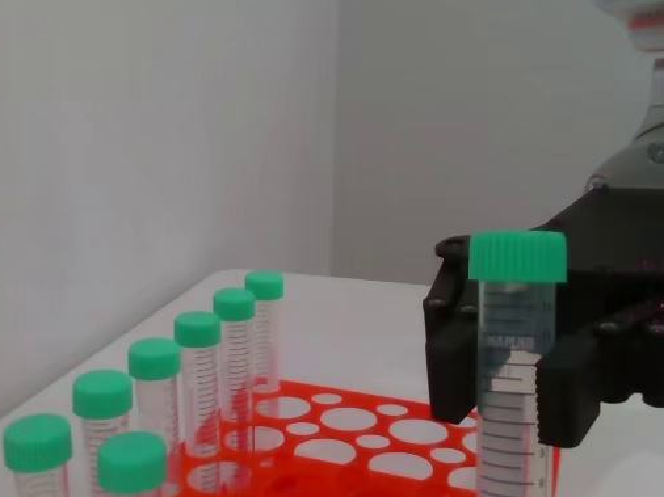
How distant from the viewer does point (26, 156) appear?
0.52 metres

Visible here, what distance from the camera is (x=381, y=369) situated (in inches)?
22.94

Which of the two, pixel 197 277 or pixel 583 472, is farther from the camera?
pixel 197 277

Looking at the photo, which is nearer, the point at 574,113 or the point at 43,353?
the point at 43,353

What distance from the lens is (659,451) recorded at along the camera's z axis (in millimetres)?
487

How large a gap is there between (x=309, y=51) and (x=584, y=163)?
1.296 ft

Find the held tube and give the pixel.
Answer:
[515, 394]

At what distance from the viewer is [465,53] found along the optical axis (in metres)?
1.10

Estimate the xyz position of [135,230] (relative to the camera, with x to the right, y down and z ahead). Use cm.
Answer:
(-16.2, -1.5, 65.6)

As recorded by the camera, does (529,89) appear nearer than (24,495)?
No

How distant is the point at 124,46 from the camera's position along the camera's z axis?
24.55 inches

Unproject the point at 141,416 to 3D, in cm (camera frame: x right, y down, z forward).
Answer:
(-7.8, 6.9, 32.5)

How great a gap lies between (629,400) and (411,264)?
2.132ft

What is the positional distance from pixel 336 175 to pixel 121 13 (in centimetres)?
60.1

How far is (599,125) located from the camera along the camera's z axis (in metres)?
1.06

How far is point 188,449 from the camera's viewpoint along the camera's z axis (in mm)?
365

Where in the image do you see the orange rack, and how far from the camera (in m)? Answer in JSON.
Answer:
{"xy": [347, 458], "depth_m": 0.375}

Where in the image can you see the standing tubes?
(183, 394)

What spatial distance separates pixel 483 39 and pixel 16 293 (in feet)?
2.50

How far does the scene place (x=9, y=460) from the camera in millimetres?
252
